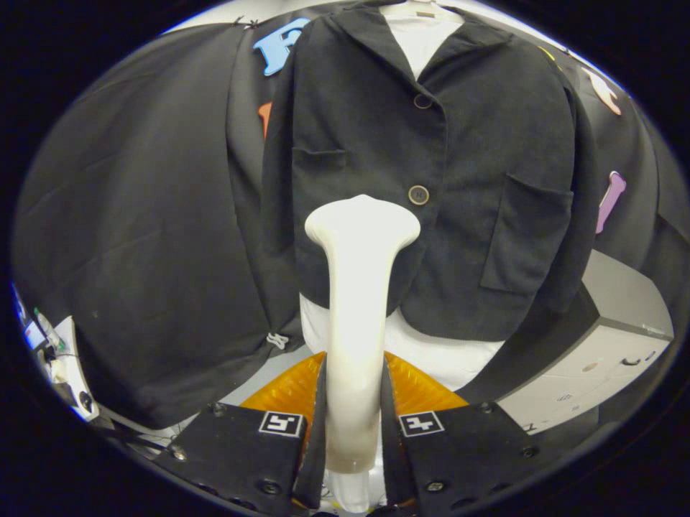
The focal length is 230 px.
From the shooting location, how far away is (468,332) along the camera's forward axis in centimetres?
24.1

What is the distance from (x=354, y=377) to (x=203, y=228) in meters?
0.891

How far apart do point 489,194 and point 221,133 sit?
0.902m

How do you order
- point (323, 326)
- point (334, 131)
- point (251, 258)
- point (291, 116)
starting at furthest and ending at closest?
1. point (251, 258)
2. point (323, 326)
3. point (291, 116)
4. point (334, 131)

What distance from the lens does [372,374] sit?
107mm

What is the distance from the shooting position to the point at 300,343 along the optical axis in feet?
4.478

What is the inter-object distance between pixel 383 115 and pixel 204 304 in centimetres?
104.2

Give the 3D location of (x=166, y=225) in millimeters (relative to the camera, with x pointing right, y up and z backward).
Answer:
(-643, 139, -633)

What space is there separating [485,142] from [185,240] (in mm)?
932

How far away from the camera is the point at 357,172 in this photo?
241mm

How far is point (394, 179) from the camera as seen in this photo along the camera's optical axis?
0.744 feet

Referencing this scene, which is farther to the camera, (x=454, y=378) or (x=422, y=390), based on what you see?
(x=454, y=378)

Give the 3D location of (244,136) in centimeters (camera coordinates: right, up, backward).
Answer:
(-38.6, 52.6, -68.8)

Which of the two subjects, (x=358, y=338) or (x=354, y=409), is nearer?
(x=354, y=409)

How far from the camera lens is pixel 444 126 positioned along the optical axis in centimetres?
18.2

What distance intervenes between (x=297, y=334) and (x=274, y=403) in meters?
1.387

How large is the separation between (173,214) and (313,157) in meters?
0.697

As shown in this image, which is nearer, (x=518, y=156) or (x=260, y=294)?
(x=518, y=156)

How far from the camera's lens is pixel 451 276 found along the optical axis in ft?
0.765

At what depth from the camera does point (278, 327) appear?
1.359 meters

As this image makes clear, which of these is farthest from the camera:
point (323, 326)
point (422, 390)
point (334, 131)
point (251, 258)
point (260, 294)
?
point (260, 294)

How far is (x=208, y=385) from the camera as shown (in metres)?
0.914

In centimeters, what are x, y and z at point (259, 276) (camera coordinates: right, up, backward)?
(-43.5, -10.0, -111.3)
